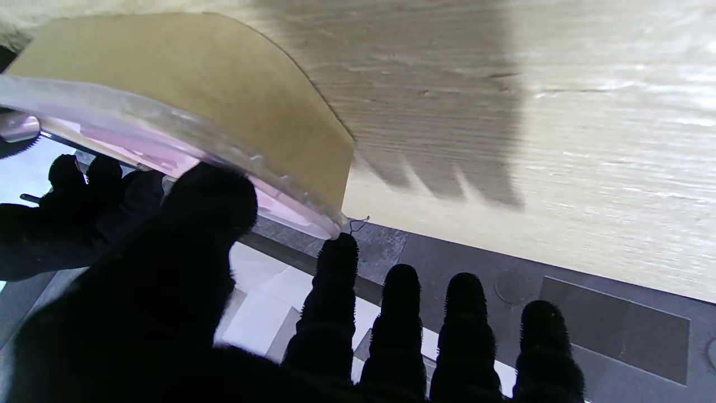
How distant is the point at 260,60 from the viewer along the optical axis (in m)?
0.10

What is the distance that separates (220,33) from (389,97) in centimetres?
5.8

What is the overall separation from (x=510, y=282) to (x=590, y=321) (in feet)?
0.25

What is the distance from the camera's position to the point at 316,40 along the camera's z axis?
9.5 cm

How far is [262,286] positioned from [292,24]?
419mm

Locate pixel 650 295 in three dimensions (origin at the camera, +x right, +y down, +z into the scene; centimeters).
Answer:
(26.4, 8.5, 28.0)

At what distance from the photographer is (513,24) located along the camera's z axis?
0.07 m

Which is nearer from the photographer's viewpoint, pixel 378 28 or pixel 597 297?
pixel 378 28

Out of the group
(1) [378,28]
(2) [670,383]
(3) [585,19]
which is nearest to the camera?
(3) [585,19]

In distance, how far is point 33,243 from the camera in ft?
0.56

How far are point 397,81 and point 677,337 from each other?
34.7cm

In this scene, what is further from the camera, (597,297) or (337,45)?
(597,297)

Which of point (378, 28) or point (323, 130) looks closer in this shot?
point (378, 28)

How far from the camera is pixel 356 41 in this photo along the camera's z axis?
3.54 inches

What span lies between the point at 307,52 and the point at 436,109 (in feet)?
0.16

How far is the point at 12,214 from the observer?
179 mm

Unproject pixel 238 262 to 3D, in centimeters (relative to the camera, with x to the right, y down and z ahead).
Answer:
(-20.5, 9.3, 48.9)

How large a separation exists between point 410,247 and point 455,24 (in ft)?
1.08

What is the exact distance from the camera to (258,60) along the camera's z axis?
0.10m

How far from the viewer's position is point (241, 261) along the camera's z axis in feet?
1.60

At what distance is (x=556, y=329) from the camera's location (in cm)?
10.7

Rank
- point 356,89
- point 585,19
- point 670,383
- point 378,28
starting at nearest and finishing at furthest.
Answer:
point 585,19, point 378,28, point 356,89, point 670,383

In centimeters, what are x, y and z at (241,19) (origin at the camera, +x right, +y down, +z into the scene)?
(-3.9, -5.8, 9.5)
